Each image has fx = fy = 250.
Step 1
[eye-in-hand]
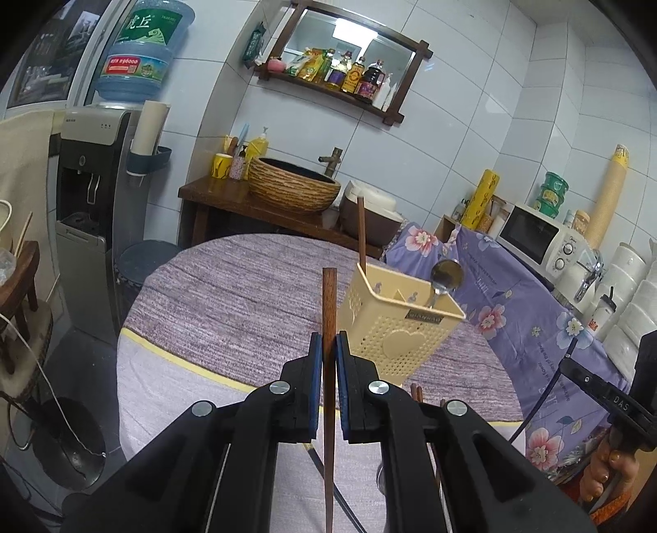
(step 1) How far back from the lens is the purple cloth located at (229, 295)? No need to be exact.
Estimated at 385 mm.

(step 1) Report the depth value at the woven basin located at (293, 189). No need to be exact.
The camera is 824 mm from the woven basin located at (293, 189).

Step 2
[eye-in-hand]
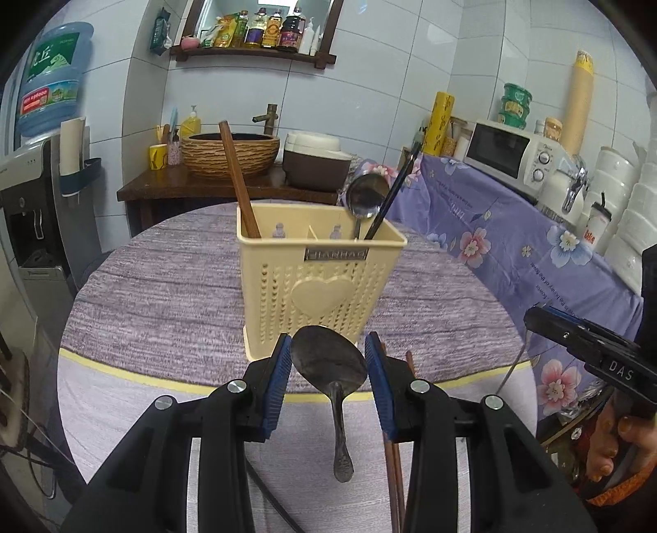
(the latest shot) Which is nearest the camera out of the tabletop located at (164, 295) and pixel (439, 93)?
That's the tabletop located at (164, 295).

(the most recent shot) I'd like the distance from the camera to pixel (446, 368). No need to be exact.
It's about 294 mm away.

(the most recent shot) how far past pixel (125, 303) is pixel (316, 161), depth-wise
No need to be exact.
Just about 461 mm.

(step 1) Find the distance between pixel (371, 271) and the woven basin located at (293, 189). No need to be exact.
Just about 624 mm.

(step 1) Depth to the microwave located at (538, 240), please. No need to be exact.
The microwave located at (538, 240) sits about 809 mm away.

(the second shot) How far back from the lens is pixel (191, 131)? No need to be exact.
It's 862 mm away.

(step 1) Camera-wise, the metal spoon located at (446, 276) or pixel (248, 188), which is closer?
Pretty sure it's the metal spoon located at (446, 276).

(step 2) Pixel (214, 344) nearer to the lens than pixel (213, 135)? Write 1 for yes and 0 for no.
1

